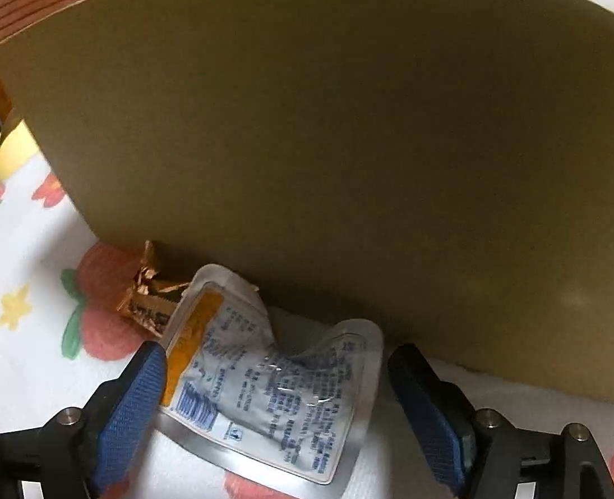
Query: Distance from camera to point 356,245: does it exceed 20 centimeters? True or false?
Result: False
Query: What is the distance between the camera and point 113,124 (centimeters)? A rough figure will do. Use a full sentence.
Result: The distance between the lens and point 113,124 is 8 centimeters.
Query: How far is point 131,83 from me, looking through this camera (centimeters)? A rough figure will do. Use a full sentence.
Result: Measured from the camera, point 131,83 is 7 centimeters away.
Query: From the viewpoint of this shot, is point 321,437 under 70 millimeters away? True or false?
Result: False
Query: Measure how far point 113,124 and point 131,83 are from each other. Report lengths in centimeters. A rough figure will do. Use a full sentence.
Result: The straight-line distance between point 113,124 and point 131,83 is 2 centimeters.
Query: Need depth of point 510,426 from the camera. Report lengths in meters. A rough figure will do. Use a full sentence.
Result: Point 510,426 is at a depth of 0.07 meters.
